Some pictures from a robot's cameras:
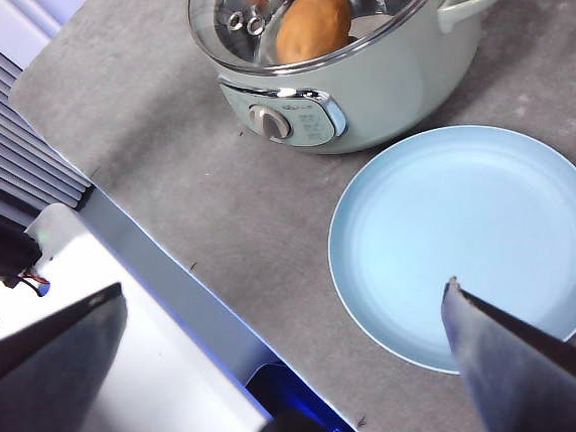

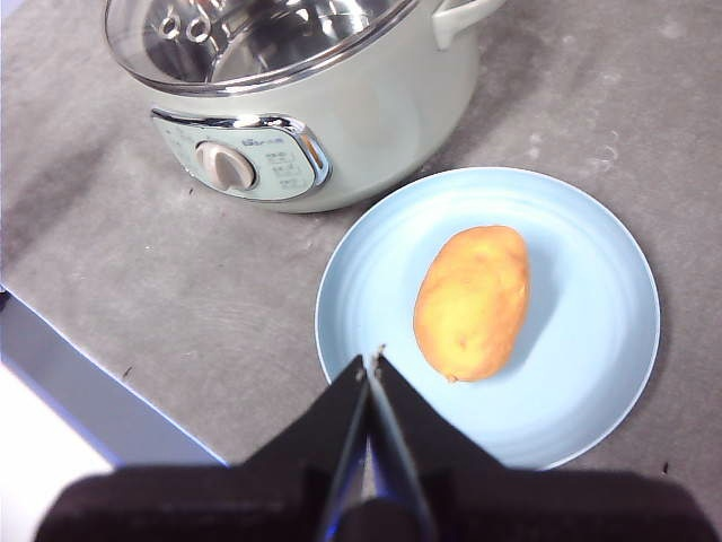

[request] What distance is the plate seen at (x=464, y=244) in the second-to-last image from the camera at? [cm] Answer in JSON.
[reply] {"value_cm": 36.5}
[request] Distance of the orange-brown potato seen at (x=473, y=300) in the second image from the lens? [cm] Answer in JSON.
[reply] {"value_cm": 26.9}
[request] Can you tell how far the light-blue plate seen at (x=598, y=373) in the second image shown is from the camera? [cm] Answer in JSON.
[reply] {"value_cm": 28.9}
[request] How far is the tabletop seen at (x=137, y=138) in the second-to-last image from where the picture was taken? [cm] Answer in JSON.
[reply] {"value_cm": 58.2}
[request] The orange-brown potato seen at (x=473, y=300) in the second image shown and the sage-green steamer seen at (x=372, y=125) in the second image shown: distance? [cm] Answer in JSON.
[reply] {"value_cm": 12.6}
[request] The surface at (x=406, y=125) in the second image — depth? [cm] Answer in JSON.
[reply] {"value_cm": 32.9}
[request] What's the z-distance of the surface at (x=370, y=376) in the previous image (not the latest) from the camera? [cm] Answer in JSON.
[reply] {"value_cm": 35.6}
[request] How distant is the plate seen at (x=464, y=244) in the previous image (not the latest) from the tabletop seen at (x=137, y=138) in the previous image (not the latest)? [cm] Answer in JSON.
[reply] {"value_cm": 41.7}
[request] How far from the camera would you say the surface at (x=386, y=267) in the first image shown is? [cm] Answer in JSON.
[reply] {"value_cm": 38.1}
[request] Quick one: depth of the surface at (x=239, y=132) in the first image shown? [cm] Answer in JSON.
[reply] {"value_cm": 51.9}
